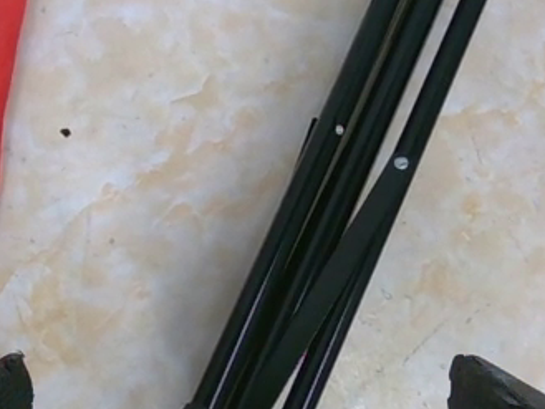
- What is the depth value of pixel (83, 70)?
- 36cm or so.
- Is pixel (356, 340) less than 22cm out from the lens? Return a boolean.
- False
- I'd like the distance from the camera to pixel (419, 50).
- Pixel (419, 50) sits about 36cm away.
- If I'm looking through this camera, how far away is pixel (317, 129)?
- It's about 32cm away.
